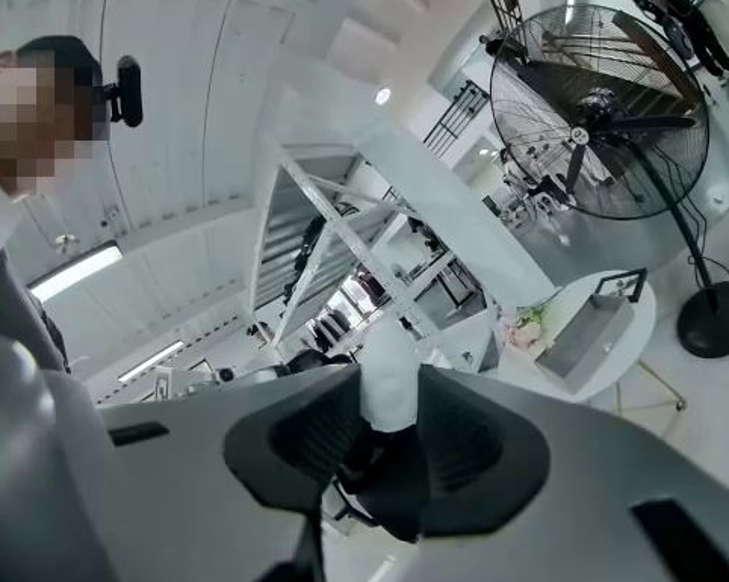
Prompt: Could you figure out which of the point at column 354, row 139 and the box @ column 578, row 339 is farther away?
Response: The point at column 354, row 139.

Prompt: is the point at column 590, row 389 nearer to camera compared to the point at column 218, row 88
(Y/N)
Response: Y.

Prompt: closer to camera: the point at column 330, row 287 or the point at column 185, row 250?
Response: The point at column 330, row 287.

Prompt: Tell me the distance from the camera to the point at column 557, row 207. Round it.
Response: 8 ft.

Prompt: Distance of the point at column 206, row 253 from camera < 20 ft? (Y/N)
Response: Y.

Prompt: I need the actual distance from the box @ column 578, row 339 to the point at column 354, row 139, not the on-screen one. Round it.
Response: 4 ft.

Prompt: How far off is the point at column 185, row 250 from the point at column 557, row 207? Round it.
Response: 16 ft.

